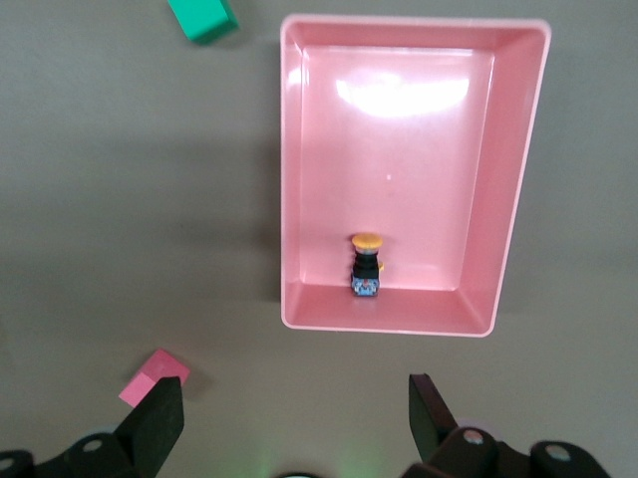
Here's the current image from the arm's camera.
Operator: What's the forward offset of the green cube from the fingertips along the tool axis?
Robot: roughly 26.4 centimeters
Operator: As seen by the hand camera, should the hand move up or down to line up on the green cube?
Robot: up
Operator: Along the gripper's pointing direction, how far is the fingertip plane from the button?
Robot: roughly 33.2 centimeters
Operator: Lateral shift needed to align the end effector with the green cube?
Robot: left by 10.7 centimeters
